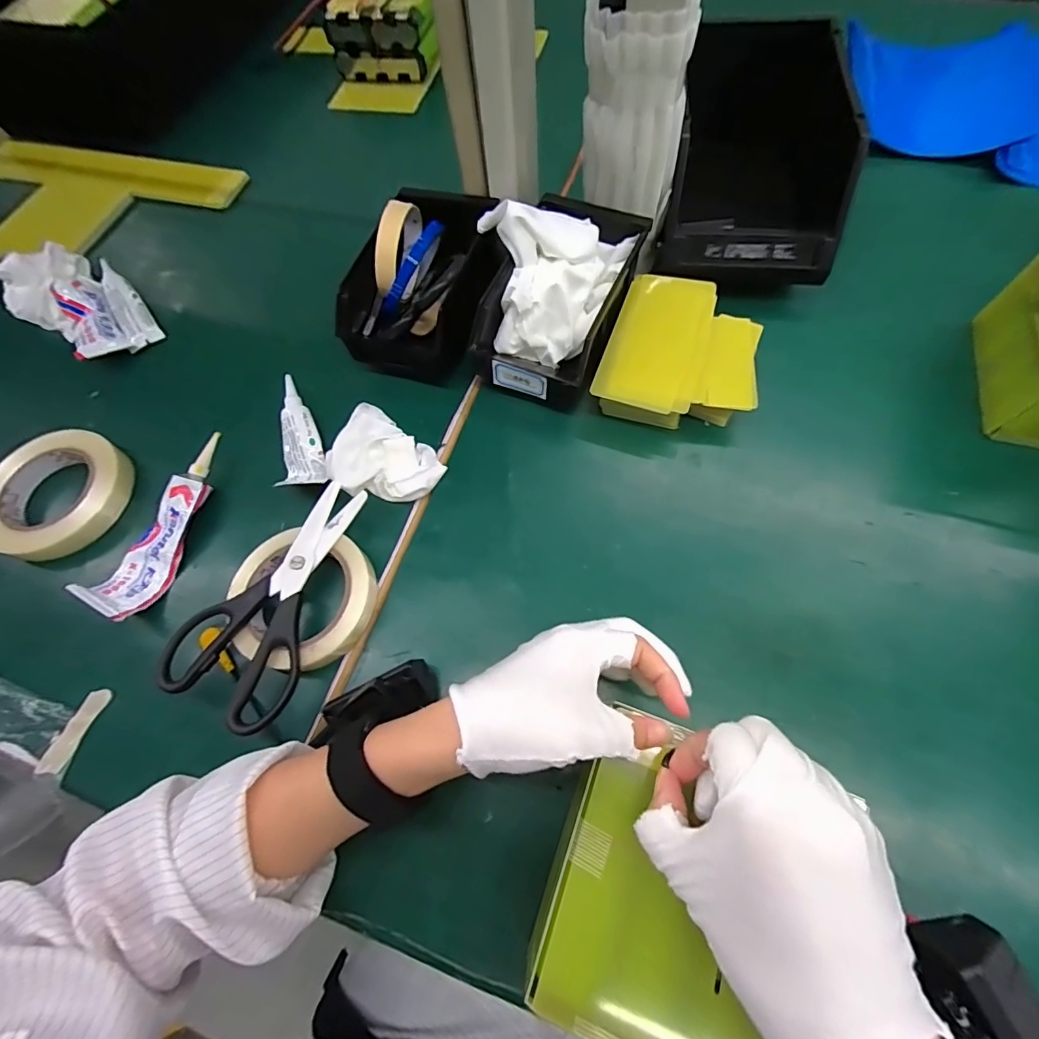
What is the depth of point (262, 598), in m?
0.36
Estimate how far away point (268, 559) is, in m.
0.36
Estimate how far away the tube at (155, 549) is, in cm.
41.0
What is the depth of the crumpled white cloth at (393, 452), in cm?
41.5
